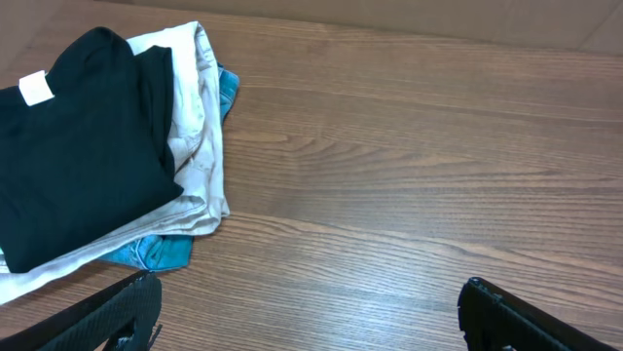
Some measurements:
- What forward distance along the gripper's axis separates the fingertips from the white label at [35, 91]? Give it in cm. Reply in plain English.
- Around 26.7 cm to go.
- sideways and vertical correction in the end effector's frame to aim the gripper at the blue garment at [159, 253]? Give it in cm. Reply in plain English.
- Move 16.2 cm to the left and 14.7 cm down.
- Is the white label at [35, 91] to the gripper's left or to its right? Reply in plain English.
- Left for the white label at [35, 91].
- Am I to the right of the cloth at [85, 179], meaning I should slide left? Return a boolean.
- true
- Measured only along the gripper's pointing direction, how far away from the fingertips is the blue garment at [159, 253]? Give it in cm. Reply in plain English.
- 19.1 cm or so.
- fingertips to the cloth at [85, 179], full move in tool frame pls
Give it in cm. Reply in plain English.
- In the gripper frame, the offset from the fingertips to the cloth at [85, 179] is 19.7 cm to the left, 5.0 cm down and 17.1 cm forward.
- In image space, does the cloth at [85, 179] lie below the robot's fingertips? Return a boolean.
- False.
